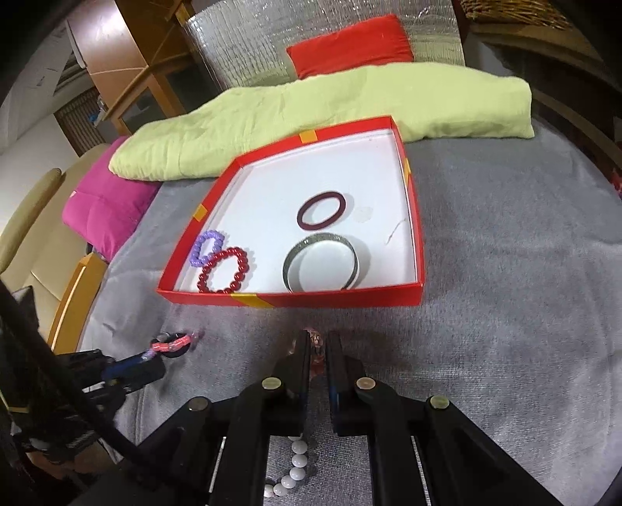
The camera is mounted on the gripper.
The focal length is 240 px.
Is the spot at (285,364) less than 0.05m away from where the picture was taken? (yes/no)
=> no
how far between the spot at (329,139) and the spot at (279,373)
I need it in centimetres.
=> roughly 32.6cm
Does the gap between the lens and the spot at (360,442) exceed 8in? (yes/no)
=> no
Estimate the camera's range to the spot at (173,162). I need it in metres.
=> roughly 0.377m
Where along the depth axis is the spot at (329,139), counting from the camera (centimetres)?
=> roughly 31.0cm
